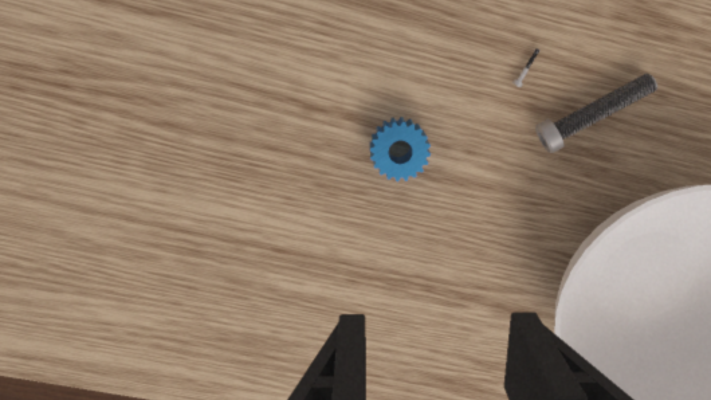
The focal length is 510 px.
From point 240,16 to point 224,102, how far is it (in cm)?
4.8

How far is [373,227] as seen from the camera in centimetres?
31.8

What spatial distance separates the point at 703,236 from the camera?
313 millimetres

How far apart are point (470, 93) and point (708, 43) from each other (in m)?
0.138

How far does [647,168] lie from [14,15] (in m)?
0.367

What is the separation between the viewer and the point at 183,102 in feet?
0.963

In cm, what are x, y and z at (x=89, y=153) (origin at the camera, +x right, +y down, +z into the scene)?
(-15.3, -2.7, 30.4)

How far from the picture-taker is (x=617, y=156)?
0.302m

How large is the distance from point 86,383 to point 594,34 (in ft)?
1.282

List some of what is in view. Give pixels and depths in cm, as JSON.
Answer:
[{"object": "bowl", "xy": [691, 297], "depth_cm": 32.8}, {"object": "gear", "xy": [403, 161], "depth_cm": 29.1}, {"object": "bolt", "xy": [526, 69], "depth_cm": 28.1}]

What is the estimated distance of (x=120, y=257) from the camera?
32.6 cm

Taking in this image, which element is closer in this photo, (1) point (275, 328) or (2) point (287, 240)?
(2) point (287, 240)

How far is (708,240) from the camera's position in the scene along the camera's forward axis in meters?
0.313

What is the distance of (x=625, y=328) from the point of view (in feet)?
1.102

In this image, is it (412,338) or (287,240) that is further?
(412,338)

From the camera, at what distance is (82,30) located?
0.923ft

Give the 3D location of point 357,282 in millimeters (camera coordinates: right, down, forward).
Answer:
(2, 53, 331)
